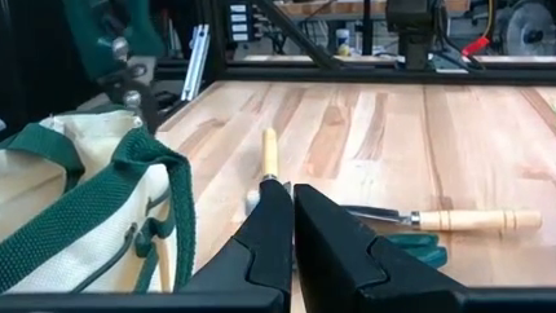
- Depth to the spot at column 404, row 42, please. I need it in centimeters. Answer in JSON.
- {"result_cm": 70.1}
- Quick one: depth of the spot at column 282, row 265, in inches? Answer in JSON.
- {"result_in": 2.6}
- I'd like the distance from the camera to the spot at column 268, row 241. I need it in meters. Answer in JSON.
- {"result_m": 0.074}
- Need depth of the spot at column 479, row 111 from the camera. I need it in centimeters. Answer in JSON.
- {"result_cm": 59.7}
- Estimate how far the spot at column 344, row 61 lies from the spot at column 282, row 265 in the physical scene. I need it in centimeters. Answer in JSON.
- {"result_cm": 73.1}
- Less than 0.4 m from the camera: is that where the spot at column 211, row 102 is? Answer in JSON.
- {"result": false}
